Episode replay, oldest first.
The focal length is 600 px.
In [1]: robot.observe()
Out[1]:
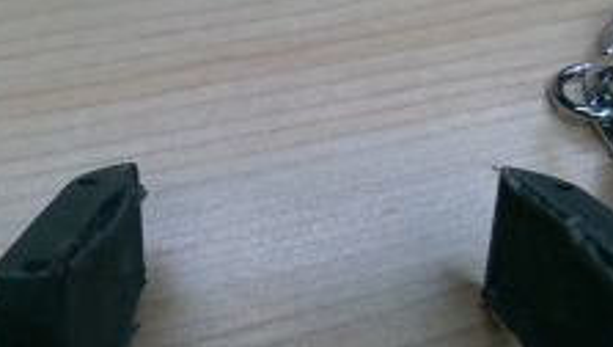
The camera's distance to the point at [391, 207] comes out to one hundred seventeen millimetres.
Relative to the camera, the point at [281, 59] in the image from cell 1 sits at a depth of one hundred thirty-three millimetres.
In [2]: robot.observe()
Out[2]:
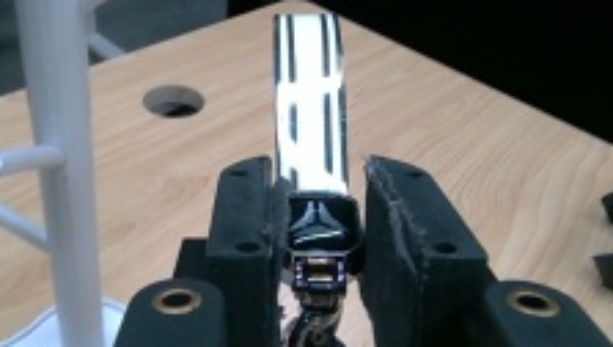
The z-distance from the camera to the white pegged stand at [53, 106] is one hundred eighty-four millimetres.
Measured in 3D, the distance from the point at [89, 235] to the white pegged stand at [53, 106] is sixty-four millimetres.
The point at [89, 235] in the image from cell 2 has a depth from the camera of two hundred twenty-nine millimetres.
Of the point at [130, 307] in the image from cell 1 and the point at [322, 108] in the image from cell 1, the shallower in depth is the point at [130, 307] in the image from cell 1.
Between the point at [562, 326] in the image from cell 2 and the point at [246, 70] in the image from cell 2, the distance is four hundred eighty-three millimetres.
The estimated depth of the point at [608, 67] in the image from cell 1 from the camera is one hundred thirty-one millimetres.
